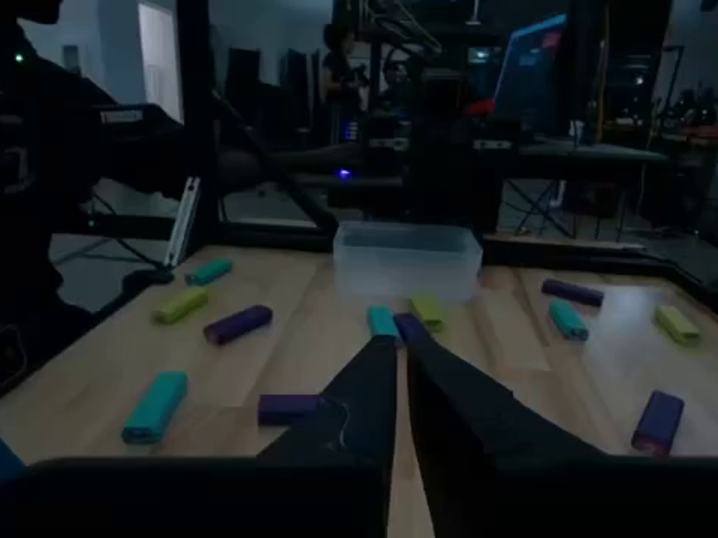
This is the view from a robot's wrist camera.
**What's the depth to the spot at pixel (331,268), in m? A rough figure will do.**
About 0.71 m.

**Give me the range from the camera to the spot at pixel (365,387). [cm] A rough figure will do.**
About 8 cm from the camera.

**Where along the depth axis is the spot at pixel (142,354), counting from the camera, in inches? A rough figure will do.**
It's 18 in away.

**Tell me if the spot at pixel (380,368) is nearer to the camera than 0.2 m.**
yes

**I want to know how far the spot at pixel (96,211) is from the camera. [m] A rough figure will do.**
Approximately 0.85 m.

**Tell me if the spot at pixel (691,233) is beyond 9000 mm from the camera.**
no

